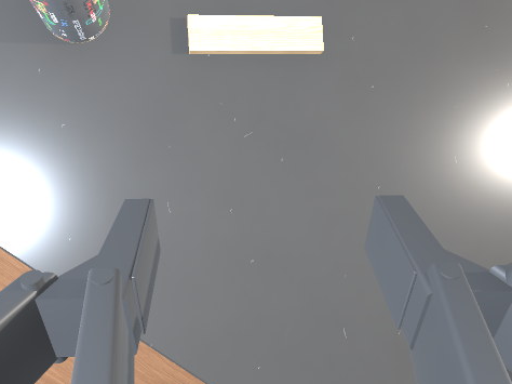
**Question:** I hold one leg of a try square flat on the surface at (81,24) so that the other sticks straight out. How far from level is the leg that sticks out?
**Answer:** 0 deg

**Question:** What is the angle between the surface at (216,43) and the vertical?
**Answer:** 90 deg

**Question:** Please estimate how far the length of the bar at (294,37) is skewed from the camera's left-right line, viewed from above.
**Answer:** 4 deg

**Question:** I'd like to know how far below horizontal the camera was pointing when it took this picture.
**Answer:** 77 deg

